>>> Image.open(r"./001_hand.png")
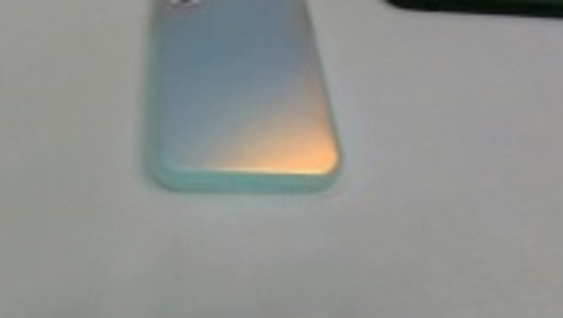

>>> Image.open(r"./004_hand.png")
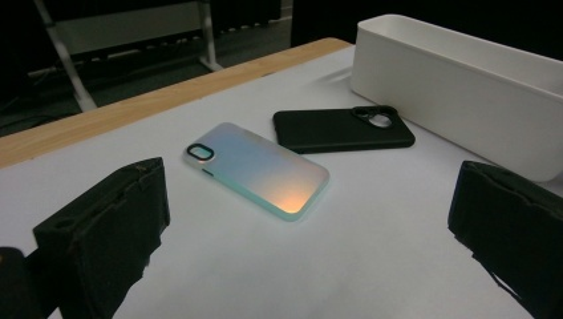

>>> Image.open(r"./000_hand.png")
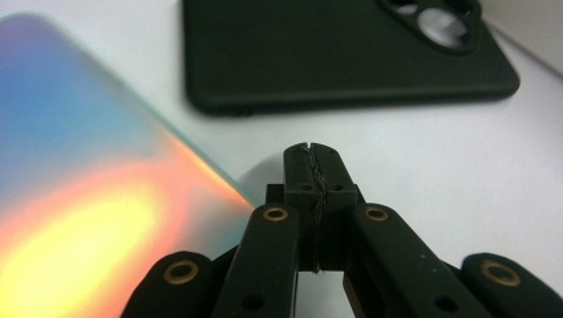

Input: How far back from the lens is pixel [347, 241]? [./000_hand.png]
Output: Around 0.079 m
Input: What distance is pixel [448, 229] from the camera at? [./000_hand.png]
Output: Around 0.147 m
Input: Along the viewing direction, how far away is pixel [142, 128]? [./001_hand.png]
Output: Around 0.261 m
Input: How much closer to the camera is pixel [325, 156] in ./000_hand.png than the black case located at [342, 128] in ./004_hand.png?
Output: 0.249 m
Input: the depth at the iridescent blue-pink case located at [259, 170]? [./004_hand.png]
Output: Around 0.290 m
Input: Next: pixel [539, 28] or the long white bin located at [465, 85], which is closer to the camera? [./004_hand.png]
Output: The long white bin located at [465, 85]
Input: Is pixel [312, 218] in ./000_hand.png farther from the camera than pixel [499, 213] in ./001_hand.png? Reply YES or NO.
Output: NO
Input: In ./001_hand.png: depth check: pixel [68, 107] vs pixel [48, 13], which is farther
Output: Pixel [48, 13]
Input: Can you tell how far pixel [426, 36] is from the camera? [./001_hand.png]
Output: Around 0.327 m
